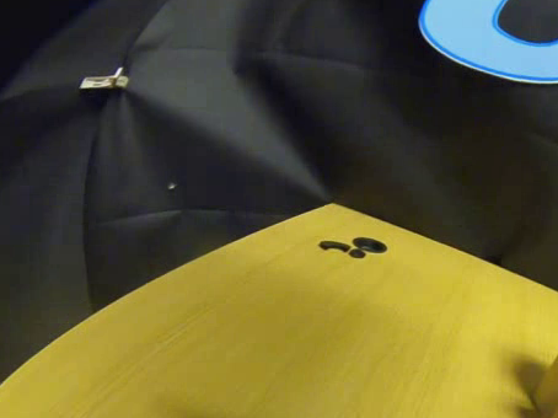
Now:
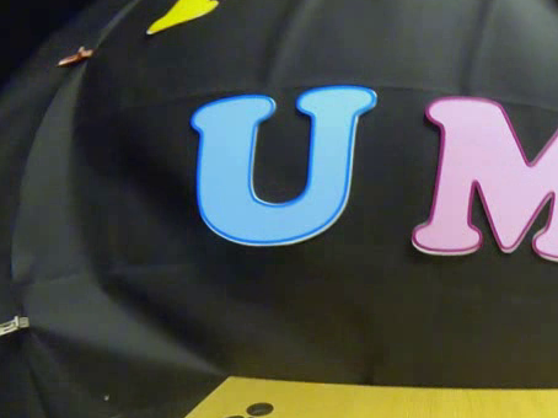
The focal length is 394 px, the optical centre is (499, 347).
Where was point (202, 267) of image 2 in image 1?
[378, 77]
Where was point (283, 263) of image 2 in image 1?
[488, 99]
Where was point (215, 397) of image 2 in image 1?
[307, 220]
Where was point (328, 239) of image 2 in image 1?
[557, 94]
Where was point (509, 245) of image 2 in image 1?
out of view
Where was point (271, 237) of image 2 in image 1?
[493, 67]
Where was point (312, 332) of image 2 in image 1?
[476, 186]
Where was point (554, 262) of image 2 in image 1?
out of view
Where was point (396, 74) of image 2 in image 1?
out of view
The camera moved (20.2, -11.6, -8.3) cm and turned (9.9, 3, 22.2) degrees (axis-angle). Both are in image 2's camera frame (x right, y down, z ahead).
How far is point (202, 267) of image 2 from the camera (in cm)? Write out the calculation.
Same point in image 1: (378, 77)
Lens distortion: too large to triangulate
Depth by eye ≈ 57.0 cm
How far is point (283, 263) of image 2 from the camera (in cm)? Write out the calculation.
Same point in image 1: (488, 99)
Lens distortion: too large to triangulate
Depth by eye ≈ 60.7 cm
